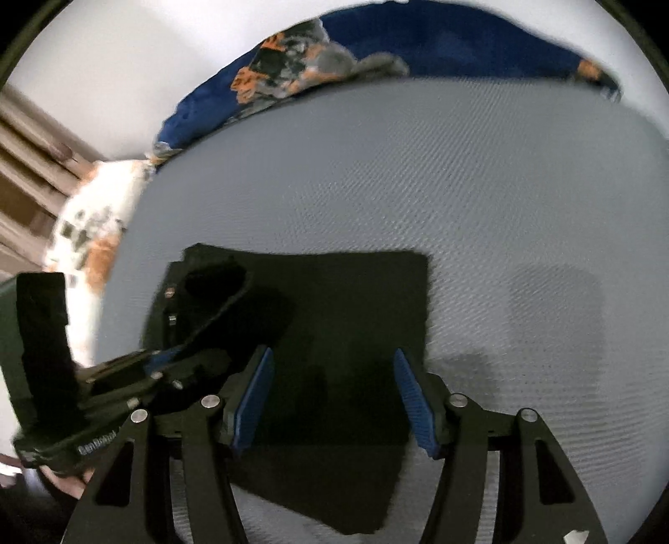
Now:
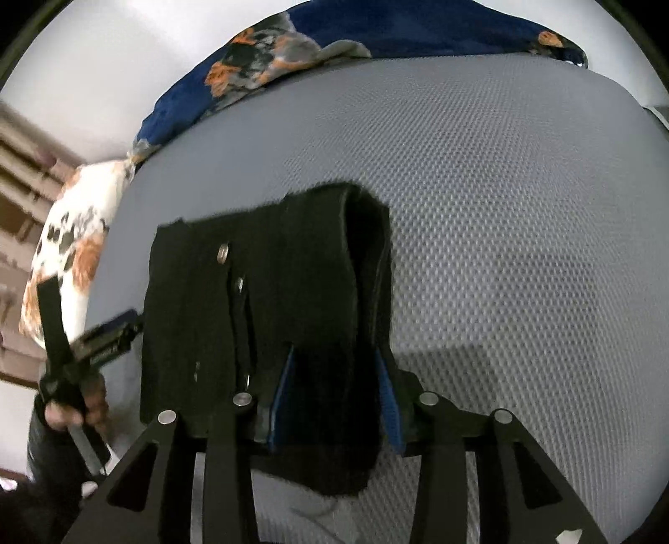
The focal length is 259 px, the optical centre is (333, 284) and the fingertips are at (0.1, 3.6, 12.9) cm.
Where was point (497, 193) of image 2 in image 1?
[517, 214]
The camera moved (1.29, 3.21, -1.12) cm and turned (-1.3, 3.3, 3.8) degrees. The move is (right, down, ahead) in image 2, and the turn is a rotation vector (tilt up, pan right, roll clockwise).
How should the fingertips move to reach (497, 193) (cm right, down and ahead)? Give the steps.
Match in image 1: (517, 214)
Lens distortion: too large to triangulate
Depth by eye ≈ 16.2 cm
Right of the camera ≈ 12.7 cm
Down from the camera ≈ -7.0 cm
Offset = (right, down, depth) − fingertips = (12.7, -7.0, 16.2) − (0.1, 3.6, 12.9) = (12.6, -10.6, 3.3) cm
Between the fingers? no
